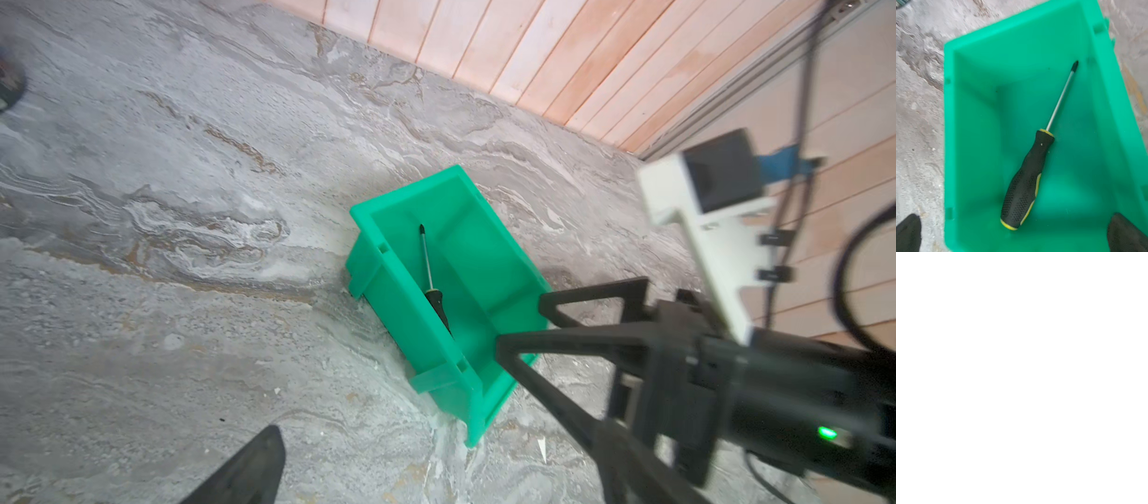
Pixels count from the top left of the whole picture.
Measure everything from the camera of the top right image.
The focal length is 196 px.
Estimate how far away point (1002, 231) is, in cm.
16.8
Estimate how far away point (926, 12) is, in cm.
31.4
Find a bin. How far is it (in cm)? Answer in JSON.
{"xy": [971, 138], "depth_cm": 16.2}
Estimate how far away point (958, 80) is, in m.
0.161
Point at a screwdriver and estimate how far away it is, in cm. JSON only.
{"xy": [1027, 180], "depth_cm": 17.0}
